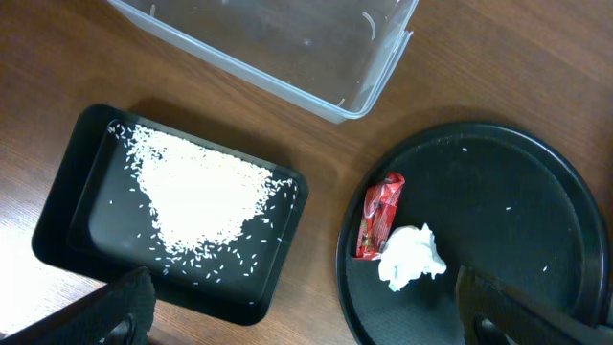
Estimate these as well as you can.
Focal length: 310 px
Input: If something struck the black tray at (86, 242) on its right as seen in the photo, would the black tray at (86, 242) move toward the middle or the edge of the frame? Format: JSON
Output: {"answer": "the edge"}
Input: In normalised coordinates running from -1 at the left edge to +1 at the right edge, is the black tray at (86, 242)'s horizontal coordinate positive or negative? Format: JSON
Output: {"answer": "negative"}
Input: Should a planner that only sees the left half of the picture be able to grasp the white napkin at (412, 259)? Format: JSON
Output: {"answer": "no"}
